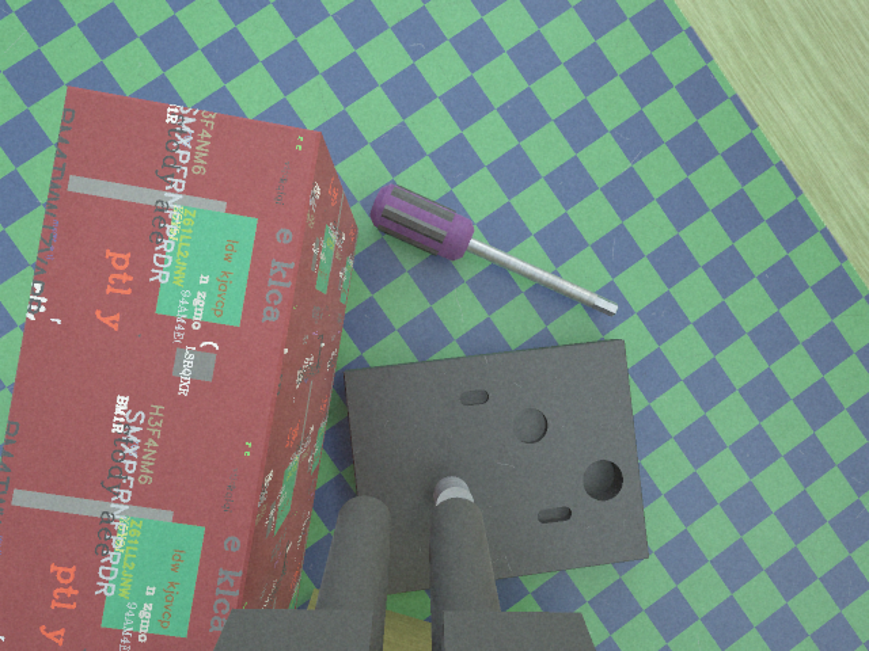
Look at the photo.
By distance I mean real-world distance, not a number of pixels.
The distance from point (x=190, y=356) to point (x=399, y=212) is 126 mm.
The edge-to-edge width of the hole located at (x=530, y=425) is 15 mm.
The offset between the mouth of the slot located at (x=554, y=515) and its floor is 4 mm.
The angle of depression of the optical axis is 86 deg.
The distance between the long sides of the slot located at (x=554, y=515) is 6 mm.
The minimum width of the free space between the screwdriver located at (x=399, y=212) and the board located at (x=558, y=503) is 10 mm.
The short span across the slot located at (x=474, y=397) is 6 mm.
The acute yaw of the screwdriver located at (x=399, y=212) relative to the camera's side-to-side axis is 24 deg.
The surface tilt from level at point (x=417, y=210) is 7 deg.
